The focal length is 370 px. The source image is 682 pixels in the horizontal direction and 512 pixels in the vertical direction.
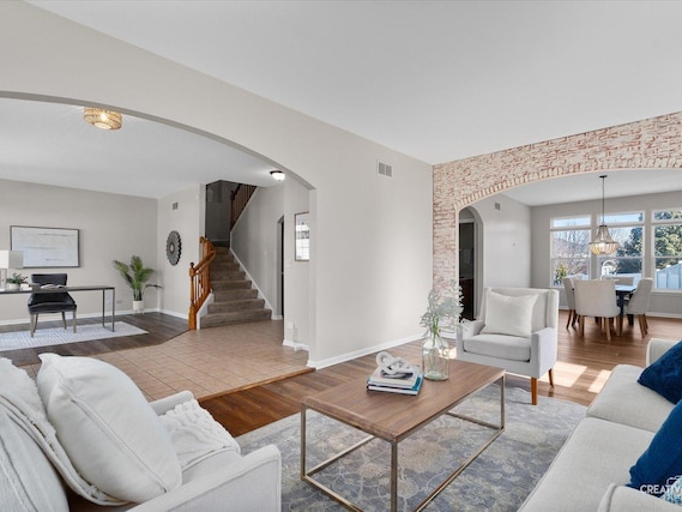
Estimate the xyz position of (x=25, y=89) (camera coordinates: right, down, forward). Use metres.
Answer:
(-1.97, -1.04, 2.33)

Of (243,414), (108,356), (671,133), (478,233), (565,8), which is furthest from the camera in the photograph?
(478,233)

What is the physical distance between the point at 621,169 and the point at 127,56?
515 centimetres

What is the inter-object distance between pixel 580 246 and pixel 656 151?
5.90m

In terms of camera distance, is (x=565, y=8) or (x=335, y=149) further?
(x=335, y=149)

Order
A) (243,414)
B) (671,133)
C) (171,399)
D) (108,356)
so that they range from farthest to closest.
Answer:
1. (108,356)
2. (671,133)
3. (243,414)
4. (171,399)

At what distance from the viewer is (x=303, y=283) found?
4998 mm

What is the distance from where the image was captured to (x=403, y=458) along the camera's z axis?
2255 mm

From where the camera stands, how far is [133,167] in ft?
20.3

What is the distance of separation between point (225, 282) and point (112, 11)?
572 centimetres

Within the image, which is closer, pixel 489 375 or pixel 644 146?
pixel 489 375

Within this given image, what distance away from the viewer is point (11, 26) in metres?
2.30

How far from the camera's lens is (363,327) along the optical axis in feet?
15.7

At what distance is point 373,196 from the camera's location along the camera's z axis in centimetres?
495

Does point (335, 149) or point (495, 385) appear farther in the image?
point (335, 149)

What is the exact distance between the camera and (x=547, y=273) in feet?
32.1

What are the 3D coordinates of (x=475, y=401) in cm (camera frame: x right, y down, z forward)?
(116, 125, 314)

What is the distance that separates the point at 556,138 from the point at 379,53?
3110mm

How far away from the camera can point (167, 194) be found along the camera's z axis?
858 centimetres

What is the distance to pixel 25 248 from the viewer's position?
24.0ft

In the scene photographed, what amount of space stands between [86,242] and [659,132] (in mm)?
9941

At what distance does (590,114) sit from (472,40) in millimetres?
2195

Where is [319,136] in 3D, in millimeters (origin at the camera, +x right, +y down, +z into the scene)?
(-248, -1385, 4240)
